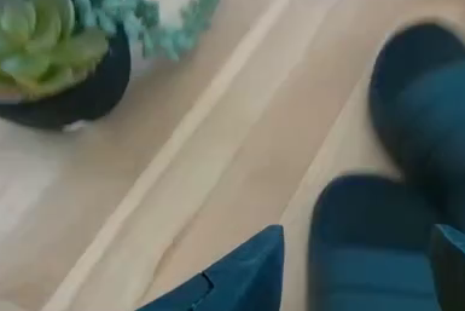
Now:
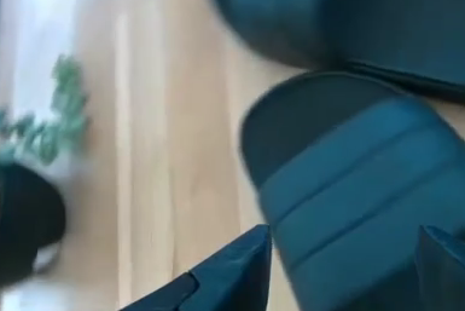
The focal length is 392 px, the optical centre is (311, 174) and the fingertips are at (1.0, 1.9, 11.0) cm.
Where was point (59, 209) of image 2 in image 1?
[118, 96]
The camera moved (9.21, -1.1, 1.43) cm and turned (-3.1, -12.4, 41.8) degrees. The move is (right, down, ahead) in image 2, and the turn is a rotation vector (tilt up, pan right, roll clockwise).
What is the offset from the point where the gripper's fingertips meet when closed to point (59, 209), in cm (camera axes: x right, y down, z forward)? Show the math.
Same point in image 1: (118, 96)
Lens distortion: small
Corrected for the turn = (118, 96) rotated by (3.1, 12.4, -41.8) degrees = (199, 192)
Disparity in x = 199 - 59 = 140 px
Pixels from centre = 199 - 311 = -112 px
Depth = (focal length * move right - pixels from centre * move ahead) / disparity = (392 * 9.21 - (-112) * 1.43) / 140 = (3610.32 - (-160.16)) / 140 = 3770.48 / 140 = 26.9 cm
Right of the camera ≈ -17.5 cm
Down from the camera ≈ 2.4 cm
From the fingertips = (right, down, depth) - fingertips = (-17.5, 2.4, 26.9) - (1.0, 1.9, 11.0) = (-18.5, 0.5, 15.9) cm
Between the fingers? no
